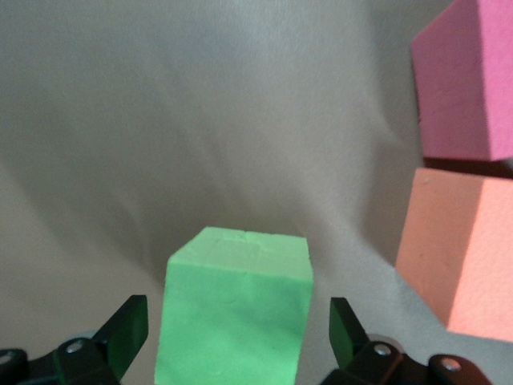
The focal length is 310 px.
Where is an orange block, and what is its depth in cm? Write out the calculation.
Pixel: (454, 258)
Edge pixels: (454, 172), (454, 331)
Size in pixels = 331 - 172 = 159 px
Actual size ≈ 6.2 cm
Depth = focal length × actual size / size in pixels = 310 × 6.2 / 159 = 12.1 cm
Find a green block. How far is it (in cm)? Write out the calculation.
Pixel: (237, 294)
Edge pixels: (163, 303), (306, 319)
Size in pixels = √((306 - 163)² + (319 - 303)²) = 144 px
Actual size ≈ 5.7 cm
Depth = focal length × actual size / size in pixels = 310 × 5.7 / 144 = 12.3 cm
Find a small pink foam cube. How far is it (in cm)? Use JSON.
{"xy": [462, 55], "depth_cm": 11.7}
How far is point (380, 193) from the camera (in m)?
0.17
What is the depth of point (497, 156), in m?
0.11
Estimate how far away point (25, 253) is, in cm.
19.5
